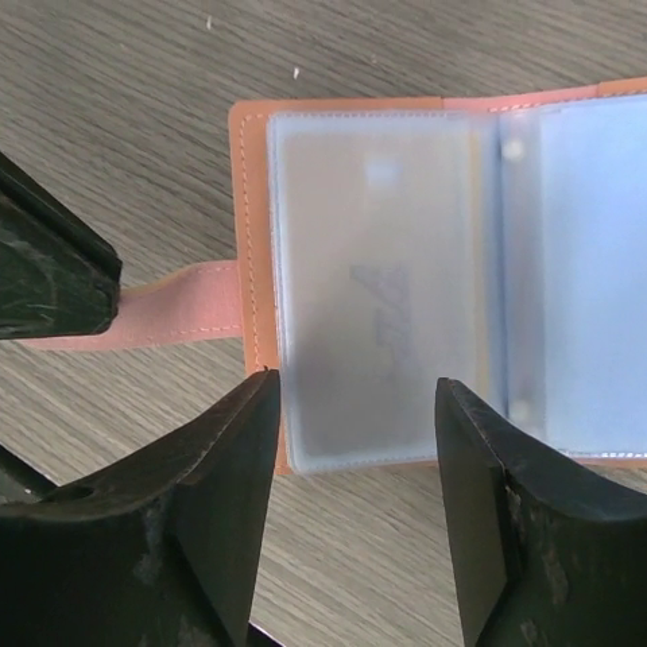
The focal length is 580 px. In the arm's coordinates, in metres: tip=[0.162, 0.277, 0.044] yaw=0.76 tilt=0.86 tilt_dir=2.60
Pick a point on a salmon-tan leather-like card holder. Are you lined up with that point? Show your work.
Salmon-tan leather-like card holder: at (576, 248)
Where the gripper would land if lowered vertically: (369, 382)
Offset right in the picture ≈ 0.055 m
Offset up in the picture ≈ 0.037 m
Picture right, in the arm's axes = (cos(yaw), sin(yaw)) = (cos(0.76), sin(0.76)) = (0.725, 0.689)
Picture up, in the arm's axes = (-sin(yaw), cos(yaw)) = (-0.689, 0.725)
Move = offset right * picture right + offset up * picture up = 0.055 * (0.725, 0.689) + 0.037 * (-0.689, 0.725) = (0.014, 0.065) m
Goal = tip + move = (0.162, 0.277) + (0.014, 0.065) = (0.176, 0.342) m
Distance to move = sqrt(0.014^2 + 0.065^2) = 0.066 m
Lined up (within 0.02 m)? 0.066 >= 0.02, so no
